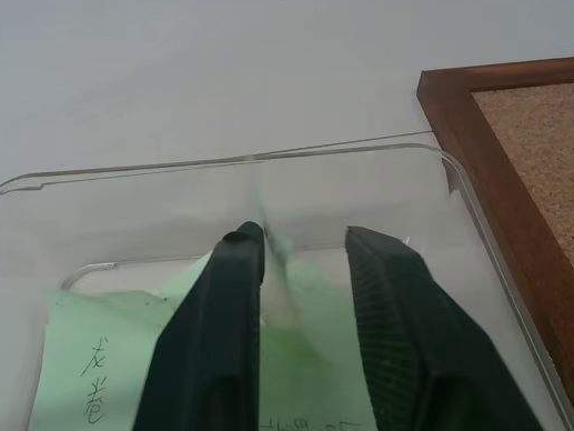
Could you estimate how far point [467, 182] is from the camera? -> 0.191 m
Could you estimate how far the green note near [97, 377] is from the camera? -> 0.139 m
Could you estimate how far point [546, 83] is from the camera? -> 0.225 m
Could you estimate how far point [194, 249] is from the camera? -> 0.177 m
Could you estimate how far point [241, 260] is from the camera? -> 0.077 m
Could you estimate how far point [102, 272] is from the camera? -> 0.172 m
